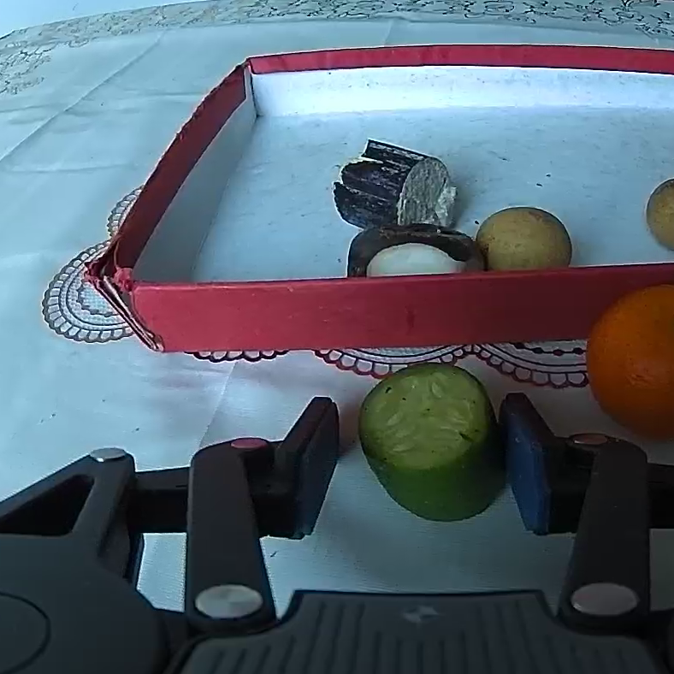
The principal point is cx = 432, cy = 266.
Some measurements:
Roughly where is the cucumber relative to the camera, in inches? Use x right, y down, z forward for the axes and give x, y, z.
(0.1, 1.4, 5.2)
